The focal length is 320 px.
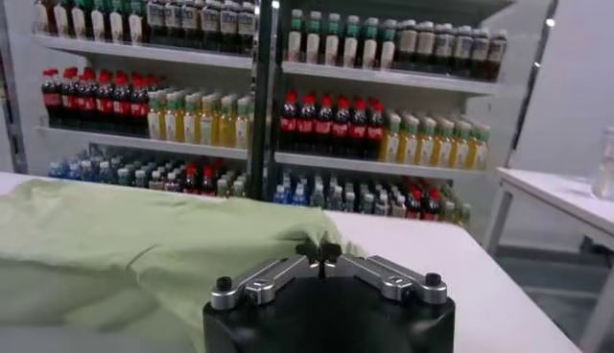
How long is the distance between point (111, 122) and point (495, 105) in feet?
5.181

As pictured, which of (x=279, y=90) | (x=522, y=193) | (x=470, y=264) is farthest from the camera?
(x=279, y=90)

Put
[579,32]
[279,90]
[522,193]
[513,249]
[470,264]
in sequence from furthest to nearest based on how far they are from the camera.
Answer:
[513,249], [579,32], [279,90], [522,193], [470,264]

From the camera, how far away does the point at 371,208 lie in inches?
52.55

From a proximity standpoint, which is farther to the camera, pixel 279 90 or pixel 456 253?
pixel 279 90

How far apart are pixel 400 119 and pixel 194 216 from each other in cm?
97.8

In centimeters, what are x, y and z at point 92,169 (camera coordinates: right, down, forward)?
(-92.1, -4.6, 133.3)

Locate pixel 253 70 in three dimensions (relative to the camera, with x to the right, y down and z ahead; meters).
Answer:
(-0.202, -0.389, 1.127)

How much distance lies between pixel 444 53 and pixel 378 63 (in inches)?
9.96

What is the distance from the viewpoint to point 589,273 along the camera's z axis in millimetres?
1954

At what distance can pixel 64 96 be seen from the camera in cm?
127.3

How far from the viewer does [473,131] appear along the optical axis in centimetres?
126.8

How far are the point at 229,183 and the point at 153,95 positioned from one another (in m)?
0.466

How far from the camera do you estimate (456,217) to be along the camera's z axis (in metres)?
1.335

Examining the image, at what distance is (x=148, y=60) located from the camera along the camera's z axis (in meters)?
1.477

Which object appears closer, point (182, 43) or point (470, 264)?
point (470, 264)

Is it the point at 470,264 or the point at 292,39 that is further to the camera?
the point at 292,39

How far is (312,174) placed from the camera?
4.990ft

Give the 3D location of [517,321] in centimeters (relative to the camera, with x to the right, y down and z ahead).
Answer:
(22.9, 15.7, 35.0)

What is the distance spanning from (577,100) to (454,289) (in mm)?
1986

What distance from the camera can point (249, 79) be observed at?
4.910 ft

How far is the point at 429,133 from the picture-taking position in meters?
1.268

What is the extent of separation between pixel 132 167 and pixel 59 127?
0.314 metres
